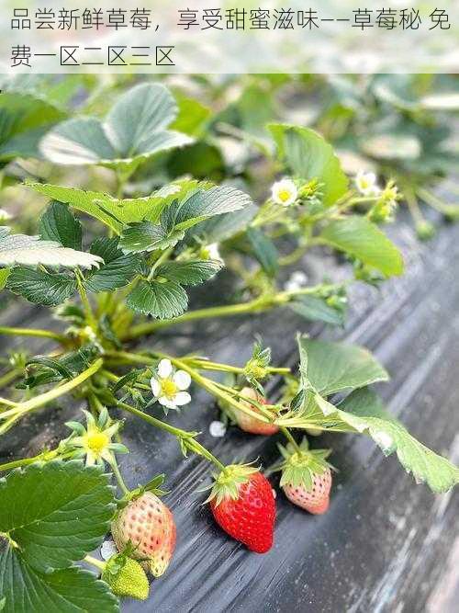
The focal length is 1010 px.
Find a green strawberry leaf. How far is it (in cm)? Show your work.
Position in the image: (117, 206)
Edge pixels: (27, 184), (194, 189)
Apparent size = √((194 − 27)² + (189 − 184)²) = 167 px
Real size ≈ 7.9 cm
Distance from the camera = focal length × real size / apparent size = 1010 × 7.9 / 167 = 47.8 cm
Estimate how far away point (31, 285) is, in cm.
48.9
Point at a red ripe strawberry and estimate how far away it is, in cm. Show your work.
Position in the image: (244, 506)
Edge pixels: (229, 466), (263, 552)
Apparent size = √((263 − 229)² + (552 − 466)²) = 92 px
Real size ≈ 4.6 cm
Distance from the camera = focal length × real size / apparent size = 1010 × 4.6 / 92 = 50.5 cm
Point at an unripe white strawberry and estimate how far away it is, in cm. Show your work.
Position in the image: (147, 531)
Edge pixels: (134, 498), (162, 573)
Apparent size = √((162 − 134)² + (573 − 498)²) = 80 px
Real size ≈ 3.8 cm
Distance from the camera = focal length × real size / apparent size = 1010 × 3.8 / 80 = 48.0 cm
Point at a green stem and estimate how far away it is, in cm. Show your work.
Position in the image: (224, 310)
Edge pixels: (121, 337), (336, 286)
Apparent size = √((336 − 121)² + (337 − 286)²) = 221 px
Real size ≈ 13.2 cm
Distance from the camera = focal length × real size / apparent size = 1010 × 13.2 / 221 = 60.3 cm
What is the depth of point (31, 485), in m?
0.45
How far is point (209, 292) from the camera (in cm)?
65.7
